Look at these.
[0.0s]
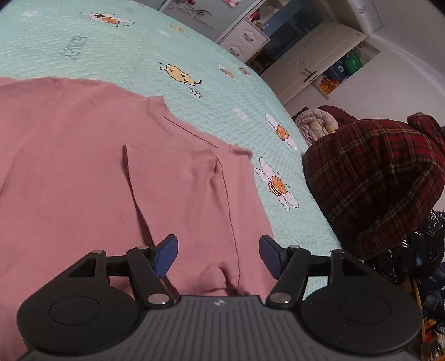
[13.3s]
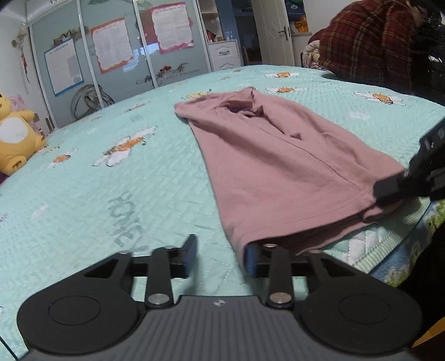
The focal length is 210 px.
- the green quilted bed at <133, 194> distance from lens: 27.1 centimetres
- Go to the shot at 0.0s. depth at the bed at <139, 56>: 37.8 centimetres
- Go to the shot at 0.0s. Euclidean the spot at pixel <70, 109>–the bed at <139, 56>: 27.6 centimetres
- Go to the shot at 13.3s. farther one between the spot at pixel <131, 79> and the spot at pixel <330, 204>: the spot at pixel <131, 79>
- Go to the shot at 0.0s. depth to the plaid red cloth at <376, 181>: 49.4 centimetres
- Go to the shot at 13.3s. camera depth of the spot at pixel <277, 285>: 6.9 centimetres
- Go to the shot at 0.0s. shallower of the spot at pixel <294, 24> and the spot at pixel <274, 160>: the spot at pixel <274, 160>
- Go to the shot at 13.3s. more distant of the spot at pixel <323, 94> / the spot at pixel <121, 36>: the spot at pixel <121, 36>
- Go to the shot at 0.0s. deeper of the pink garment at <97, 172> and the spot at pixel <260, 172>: the spot at pixel <260, 172>
